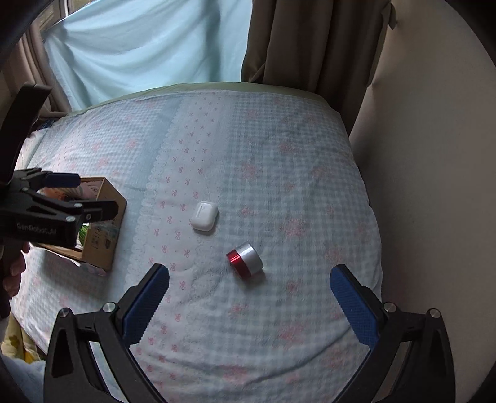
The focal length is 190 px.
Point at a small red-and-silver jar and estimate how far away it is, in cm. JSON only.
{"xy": [245, 259], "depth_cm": 28.6}
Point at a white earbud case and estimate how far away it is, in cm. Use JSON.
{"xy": [204, 215], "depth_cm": 35.0}
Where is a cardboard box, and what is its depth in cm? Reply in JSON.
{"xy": [104, 243], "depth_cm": 29.3}
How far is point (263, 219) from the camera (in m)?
0.362
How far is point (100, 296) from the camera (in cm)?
27.9
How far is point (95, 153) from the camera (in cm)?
44.5
